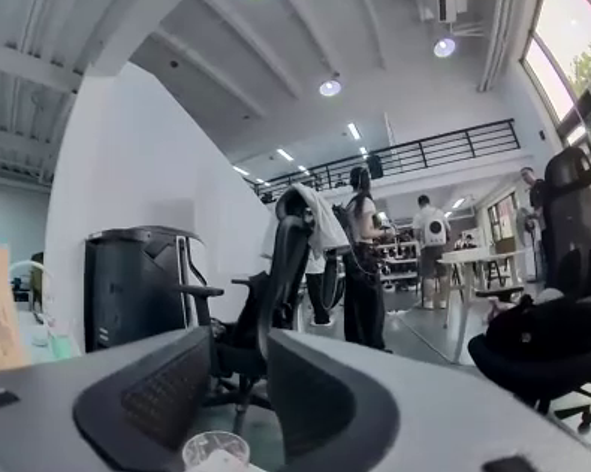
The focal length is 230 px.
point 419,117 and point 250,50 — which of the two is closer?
point 250,50

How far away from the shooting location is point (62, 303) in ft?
2.783

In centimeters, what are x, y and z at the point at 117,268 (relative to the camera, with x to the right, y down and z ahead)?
(-93.1, 19.2, 95.4)

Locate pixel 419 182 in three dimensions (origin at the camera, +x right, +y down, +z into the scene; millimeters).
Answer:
(2764, -1109, 4811)

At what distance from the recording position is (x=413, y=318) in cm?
288.1

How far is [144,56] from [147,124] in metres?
3.414

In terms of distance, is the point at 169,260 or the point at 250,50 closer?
the point at 169,260

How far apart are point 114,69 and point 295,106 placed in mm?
5736

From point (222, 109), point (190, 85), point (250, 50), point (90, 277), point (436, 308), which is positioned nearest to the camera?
point (90, 277)

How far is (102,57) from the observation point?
0.935 meters

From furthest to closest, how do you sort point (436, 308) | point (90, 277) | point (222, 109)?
point (222, 109) → point (436, 308) → point (90, 277)

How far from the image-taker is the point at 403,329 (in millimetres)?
2513

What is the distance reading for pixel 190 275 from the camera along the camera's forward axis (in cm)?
127.9

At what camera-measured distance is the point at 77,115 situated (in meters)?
0.923

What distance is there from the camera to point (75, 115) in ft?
3.003

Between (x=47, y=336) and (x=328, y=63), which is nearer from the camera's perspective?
(x=47, y=336)

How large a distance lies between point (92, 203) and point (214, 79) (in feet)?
17.266

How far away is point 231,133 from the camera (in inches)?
261.64

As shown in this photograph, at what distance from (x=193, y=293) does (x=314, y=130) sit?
6.429 m

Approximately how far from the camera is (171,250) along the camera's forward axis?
1.157 m

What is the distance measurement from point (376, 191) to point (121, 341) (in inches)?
209.60

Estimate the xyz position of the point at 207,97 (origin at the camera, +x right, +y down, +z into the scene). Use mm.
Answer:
(-2271, -3835, 5182)

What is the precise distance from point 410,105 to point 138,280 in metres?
6.434
